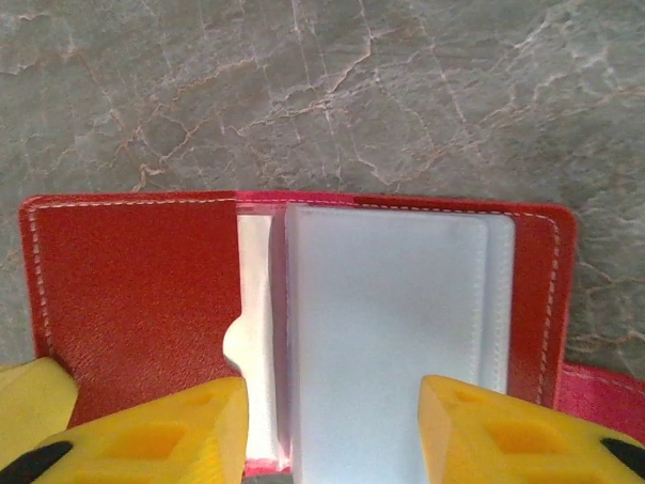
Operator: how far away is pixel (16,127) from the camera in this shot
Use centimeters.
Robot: 21.2cm
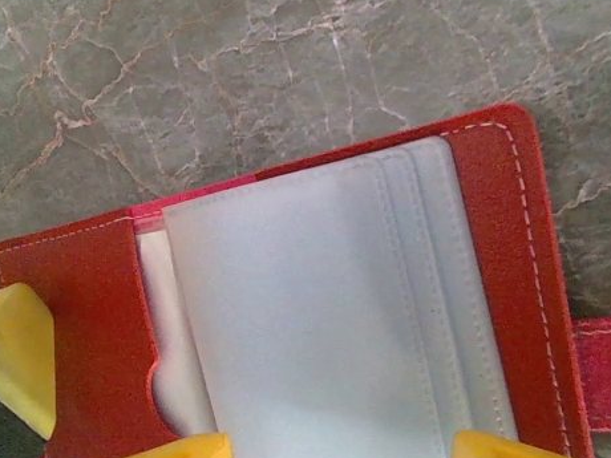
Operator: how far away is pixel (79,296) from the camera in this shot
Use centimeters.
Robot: 14.6cm
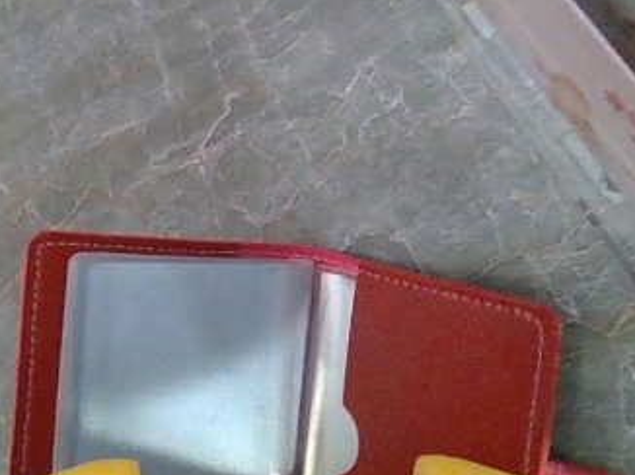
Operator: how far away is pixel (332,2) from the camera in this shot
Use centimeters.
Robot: 21.7cm
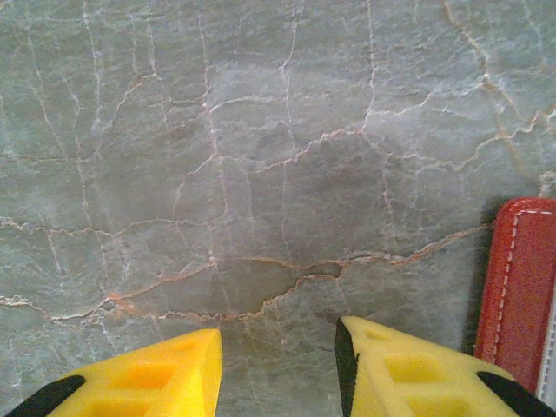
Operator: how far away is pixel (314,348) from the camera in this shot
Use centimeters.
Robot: 9.8cm
